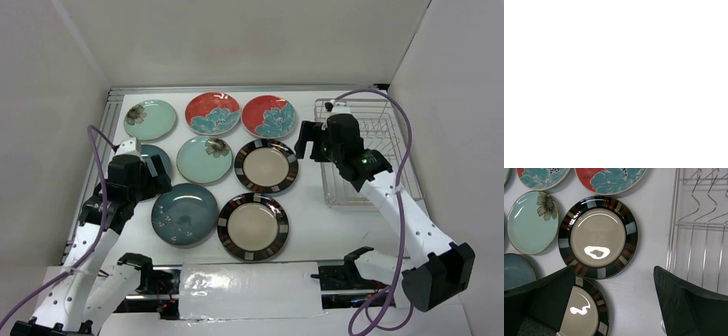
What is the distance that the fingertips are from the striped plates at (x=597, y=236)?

Around 0.245 m.

